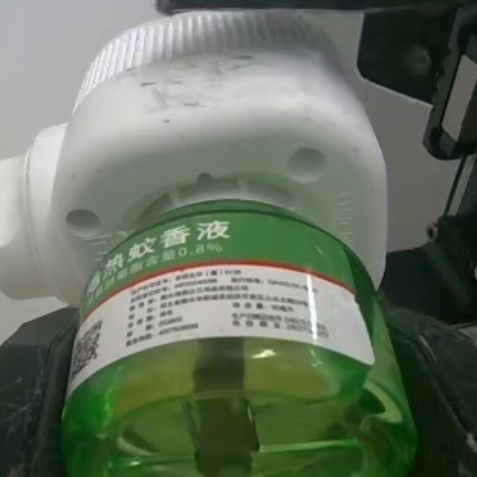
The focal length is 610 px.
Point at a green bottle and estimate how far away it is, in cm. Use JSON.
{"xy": [236, 410], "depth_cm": 6.1}
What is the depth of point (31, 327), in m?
0.086
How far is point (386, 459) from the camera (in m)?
0.067
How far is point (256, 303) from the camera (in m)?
0.063
